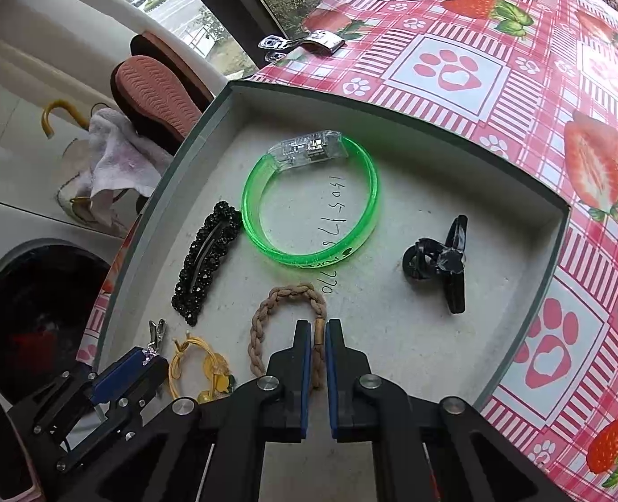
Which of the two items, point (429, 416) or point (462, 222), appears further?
point (462, 222)

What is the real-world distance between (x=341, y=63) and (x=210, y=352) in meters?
0.222

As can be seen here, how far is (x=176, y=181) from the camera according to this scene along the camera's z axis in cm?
17.1

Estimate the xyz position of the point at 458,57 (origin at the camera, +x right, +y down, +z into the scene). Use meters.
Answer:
(0.106, -0.141, 0.139)

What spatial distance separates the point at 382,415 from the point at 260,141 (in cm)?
17.6

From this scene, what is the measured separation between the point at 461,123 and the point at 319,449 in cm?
20.4

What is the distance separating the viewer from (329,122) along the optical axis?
5.69 inches

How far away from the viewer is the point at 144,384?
138mm

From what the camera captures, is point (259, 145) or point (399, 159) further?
point (259, 145)

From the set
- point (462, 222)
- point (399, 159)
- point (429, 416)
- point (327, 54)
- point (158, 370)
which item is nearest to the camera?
point (429, 416)

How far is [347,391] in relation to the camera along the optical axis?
73 millimetres

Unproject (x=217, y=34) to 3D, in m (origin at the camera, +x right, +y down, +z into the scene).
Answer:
(-0.991, -2.331, 2.132)

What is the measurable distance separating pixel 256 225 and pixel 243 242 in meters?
0.017

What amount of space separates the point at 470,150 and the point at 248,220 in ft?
0.387

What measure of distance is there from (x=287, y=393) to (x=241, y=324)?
0.280ft

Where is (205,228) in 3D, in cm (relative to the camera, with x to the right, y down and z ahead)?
(-6.6, -1.4, 16.8)

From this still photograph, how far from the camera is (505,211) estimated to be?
0.107m

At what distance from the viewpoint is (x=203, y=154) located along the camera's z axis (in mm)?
177

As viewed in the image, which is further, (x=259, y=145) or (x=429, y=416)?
(x=259, y=145)

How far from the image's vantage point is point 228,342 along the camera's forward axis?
0.505ft

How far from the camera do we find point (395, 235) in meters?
0.131

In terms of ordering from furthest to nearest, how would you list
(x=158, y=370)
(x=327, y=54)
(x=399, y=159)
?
(x=327, y=54)
(x=158, y=370)
(x=399, y=159)

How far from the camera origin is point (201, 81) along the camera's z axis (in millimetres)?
453
